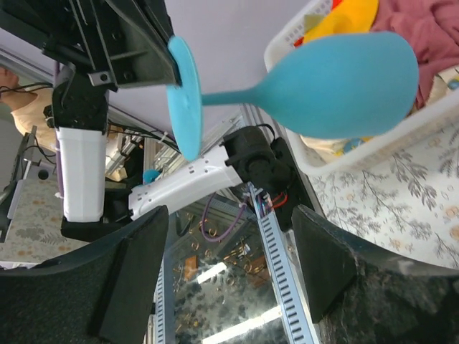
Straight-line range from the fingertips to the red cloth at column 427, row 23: 35cm.
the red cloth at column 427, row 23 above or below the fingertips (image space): Above.
